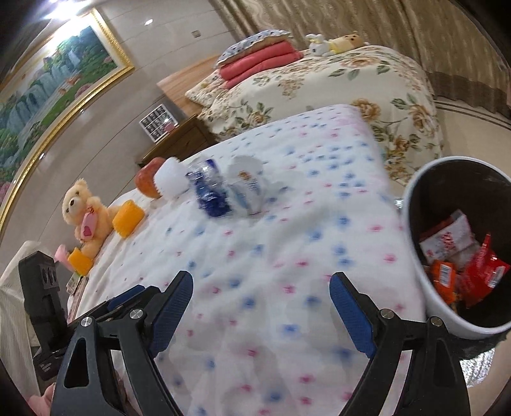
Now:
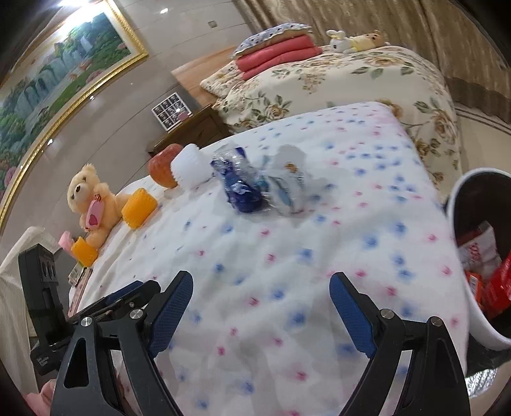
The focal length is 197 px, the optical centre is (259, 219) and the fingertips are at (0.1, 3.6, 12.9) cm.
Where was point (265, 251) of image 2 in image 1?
[227, 248]
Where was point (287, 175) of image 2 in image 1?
[242, 182]
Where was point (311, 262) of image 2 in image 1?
[262, 255]
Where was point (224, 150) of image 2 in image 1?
[196, 163]
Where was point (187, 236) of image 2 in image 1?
[168, 240]
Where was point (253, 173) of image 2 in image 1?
[220, 182]
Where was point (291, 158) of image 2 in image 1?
[246, 167]
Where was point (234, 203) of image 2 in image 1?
[204, 209]
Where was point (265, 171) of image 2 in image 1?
[224, 180]
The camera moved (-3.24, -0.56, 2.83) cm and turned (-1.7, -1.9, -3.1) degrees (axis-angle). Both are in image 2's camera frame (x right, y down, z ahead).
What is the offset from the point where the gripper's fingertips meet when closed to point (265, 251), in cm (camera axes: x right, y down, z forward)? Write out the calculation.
Match in image 1: (227, 248)
Lens distortion: small
With the camera's turn undone = (227, 248) rotated by (1.7, 1.9, 3.1) degrees = (232, 240)
Parallax in x = 232 - 265 = -33 px
Pixels from centre = 232 - 259 = -27 px
Depth = (focal length * move right - pixels from centre * move ahead) / parallax = (197 * (-3.24) - (-27) * 2.83) / (-33) = (-638.28 - (-76.41)) / (-33) = -561.87 / (-33) = 17.0 cm
Right of the camera = (x - centre x) * depth / focal length = (265 - 259) * 17.0 / 197 = 0.5 cm
Down from the camera = (y - centre y) * depth / focal length = (251 - 219) * 17.0 / 197 = 2.8 cm
Offset = (right, down, depth) - fingertips = (0.5, 2.8, 17.0) - (0.1, 3.6, 12.9) = (0.4, -0.8, 4.1) cm
Between the fingers? no
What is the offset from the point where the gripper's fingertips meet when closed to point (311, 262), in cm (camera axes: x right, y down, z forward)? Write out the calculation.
Match in image 1: (262, 255)
Lens distortion: small
With the camera's turn undone = (262, 255) rotated by (1.7, 1.9, 3.1) degrees = (267, 249)
Parallax in x = 267 - 311 = -44 px
Pixels from centre = 267 - 259 = 8 px
Depth = (focal length * move right - pixels from centre * move ahead) / parallax = (197 * (-3.24) - 8 * 2.83) / (-44) = (-638.28 - 22.64) / (-44) = -660.92 / (-44) = 15.0 cm
Right of the camera: about 4.1 cm
Down from the camera: about 3.4 cm
Offset = (right, down, depth) - fingertips = (4.1, 3.4, 15.0) - (0.1, 3.6, 12.9) = (4.0, -0.2, 2.1) cm
Between the fingers? no
